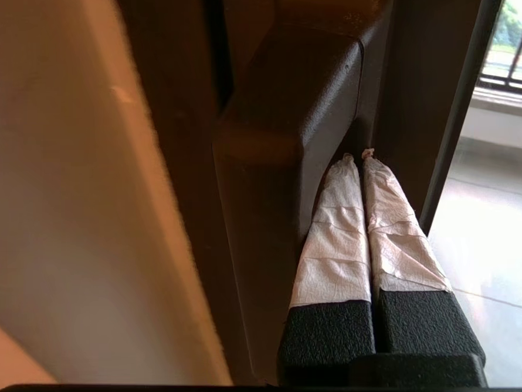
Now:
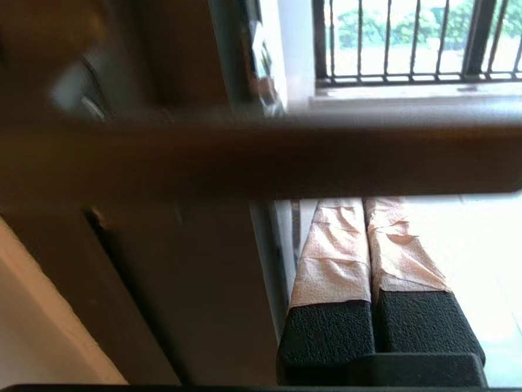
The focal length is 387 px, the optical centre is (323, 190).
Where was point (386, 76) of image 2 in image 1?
[508, 81]
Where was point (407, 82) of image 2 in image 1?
out of view
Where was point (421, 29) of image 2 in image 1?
out of view
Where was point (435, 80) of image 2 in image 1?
out of view
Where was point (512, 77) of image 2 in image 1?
out of view
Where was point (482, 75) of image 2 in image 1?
out of view
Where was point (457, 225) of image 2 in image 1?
out of view
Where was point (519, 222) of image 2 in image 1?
out of view
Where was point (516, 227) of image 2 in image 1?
out of view
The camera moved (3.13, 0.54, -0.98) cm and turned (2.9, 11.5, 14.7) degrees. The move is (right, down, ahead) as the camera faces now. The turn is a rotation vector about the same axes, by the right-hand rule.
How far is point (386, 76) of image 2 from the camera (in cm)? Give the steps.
Same point in image 1: (508, 81)
Lens distortion: small
Corrected for the turn = (508, 81) rotated by (-2.9, -11.5, -14.7) degrees = (391, 77)
Parallax in x = 391 - 386 = 5 px, too small to triangulate
Depth by eye ≈ 218.1 cm
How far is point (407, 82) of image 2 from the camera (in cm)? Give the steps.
Same point in image 1: out of view, so can't triangulate
Depth by eye ≈ 217.8 cm
